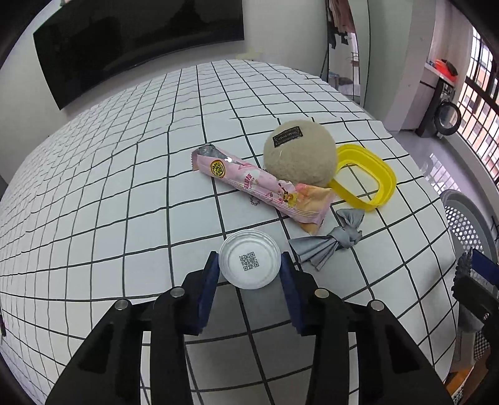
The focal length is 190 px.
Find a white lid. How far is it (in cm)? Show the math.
Location: (250, 255)
Endpoints: (249, 229), (249, 289)
Size in the image = 289 - 229 = 60 px
Actual size ≈ 4.2 cm
Distance = focal length * actual size / size in the image = 190 * 4.2 / 60 = 13.3 cm
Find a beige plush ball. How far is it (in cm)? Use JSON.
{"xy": [300, 148], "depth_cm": 13.3}
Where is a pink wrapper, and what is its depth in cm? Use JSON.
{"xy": [305, 203], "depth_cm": 12.8}
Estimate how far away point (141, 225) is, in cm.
15.5
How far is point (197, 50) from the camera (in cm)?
89.1
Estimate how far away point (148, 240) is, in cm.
14.7
